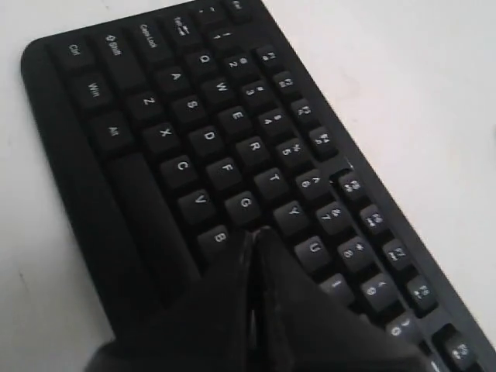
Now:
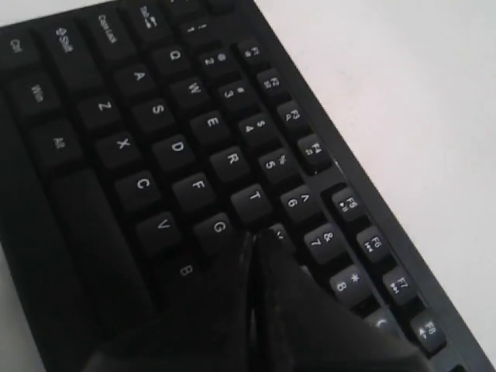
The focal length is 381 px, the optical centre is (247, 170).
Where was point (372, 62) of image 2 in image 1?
[372, 66]
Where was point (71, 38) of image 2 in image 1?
[119, 43]
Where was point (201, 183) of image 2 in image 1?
[229, 166]
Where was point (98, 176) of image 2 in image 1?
[145, 159]
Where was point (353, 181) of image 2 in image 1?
[356, 167]
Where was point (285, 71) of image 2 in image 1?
[297, 73]
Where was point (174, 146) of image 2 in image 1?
[207, 135]
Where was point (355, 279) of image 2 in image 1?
[359, 248]
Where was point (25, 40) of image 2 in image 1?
[82, 45]
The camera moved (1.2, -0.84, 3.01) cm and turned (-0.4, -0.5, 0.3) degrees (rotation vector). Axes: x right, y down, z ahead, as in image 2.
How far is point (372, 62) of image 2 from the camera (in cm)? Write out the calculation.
Same point in image 1: (372, 66)
Lens distortion: small
Corrected for the turn = (372, 66) rotated by (0.4, 0.5, -0.3) degrees = (375, 62)
Shift in x = 375 - 372 = 3 px, too small to triangulate
Depth by eye ≈ 23.6 cm
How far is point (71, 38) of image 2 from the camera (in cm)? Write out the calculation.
Same point in image 1: (119, 43)
Lens distortion: small
Corrected for the turn = (119, 43) rotated by (0.4, 0.5, -0.3) degrees = (122, 41)
Shift in x = 122 - 71 = 51 px
Pixels from centre = 122 - 247 = -125 px
Depth = (focal length * move right - pixels from centre * move ahead) / shift = (381 * 1.2 - (-125) * 3.01) / 51 = (457.2 - (-376.25)) / 51 = 833.45 / 51 = 16.3 cm
